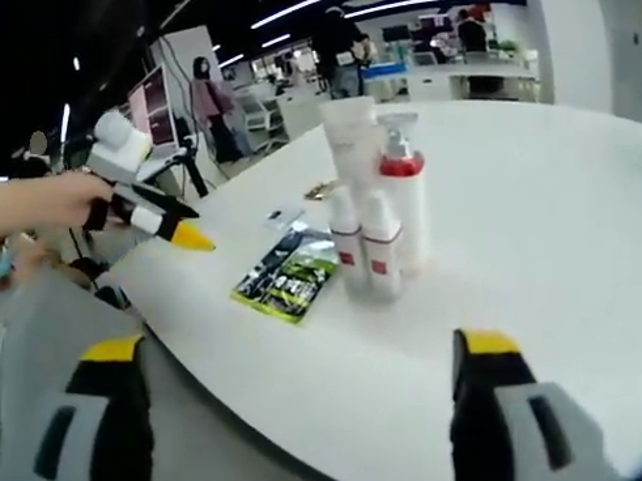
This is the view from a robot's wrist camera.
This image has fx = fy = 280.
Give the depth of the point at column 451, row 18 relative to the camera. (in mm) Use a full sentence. The distance between the lens and the point at column 451, row 18 is 2971 millimeters.
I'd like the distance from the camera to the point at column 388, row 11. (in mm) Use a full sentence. The camera sees the point at column 388, row 11 at a depth of 3735 millimeters.
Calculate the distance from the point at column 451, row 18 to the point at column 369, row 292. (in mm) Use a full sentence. The real-world distance between the point at column 451, row 18 and the point at column 369, row 292 is approximately 4962 millimeters.
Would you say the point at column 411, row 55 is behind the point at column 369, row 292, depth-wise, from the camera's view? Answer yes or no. yes
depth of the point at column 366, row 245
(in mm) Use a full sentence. The camera's distance to the point at column 366, row 245 comes out to 236 millimeters.
